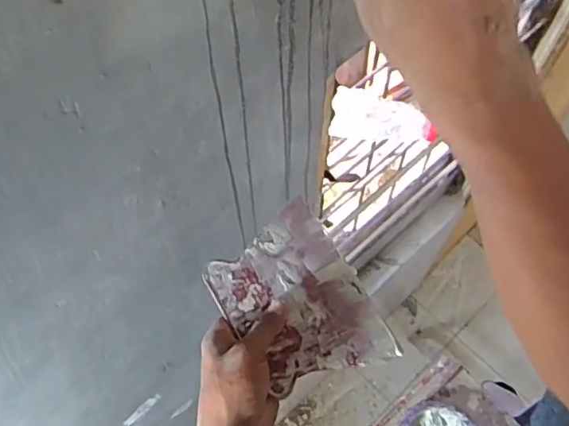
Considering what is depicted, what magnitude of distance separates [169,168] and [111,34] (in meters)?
0.14

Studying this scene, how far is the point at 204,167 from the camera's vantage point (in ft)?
1.50

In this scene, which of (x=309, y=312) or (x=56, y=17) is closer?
(x=56, y=17)

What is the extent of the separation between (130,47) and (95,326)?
0.964 feet

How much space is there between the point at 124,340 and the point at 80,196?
0.26 m

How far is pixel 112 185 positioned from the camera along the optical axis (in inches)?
15.15

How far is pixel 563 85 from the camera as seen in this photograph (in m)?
1.68

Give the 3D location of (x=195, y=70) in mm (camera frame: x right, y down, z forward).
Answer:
(-58, -93, 365)

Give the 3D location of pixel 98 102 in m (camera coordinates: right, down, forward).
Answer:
(-0.107, -0.063, 0.319)

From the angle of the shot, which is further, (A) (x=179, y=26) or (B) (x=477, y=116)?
(A) (x=179, y=26)

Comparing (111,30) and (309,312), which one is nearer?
(111,30)

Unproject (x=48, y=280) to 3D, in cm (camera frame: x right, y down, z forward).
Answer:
(-17.5, 5.0, 41.0)

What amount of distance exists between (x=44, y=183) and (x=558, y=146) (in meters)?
0.29

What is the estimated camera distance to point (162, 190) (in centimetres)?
43.8

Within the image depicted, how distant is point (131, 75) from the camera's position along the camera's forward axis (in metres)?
0.33

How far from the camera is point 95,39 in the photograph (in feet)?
0.94

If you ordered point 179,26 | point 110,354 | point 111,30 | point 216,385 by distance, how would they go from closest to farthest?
point 111,30 → point 179,26 → point 216,385 → point 110,354

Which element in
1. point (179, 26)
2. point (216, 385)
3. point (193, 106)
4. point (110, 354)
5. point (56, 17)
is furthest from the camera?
point (110, 354)

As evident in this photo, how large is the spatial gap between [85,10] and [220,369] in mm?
294

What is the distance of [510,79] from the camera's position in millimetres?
267

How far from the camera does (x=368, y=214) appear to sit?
1531 millimetres

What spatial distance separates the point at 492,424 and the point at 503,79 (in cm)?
79.0

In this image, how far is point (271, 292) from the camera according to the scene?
51.7 cm
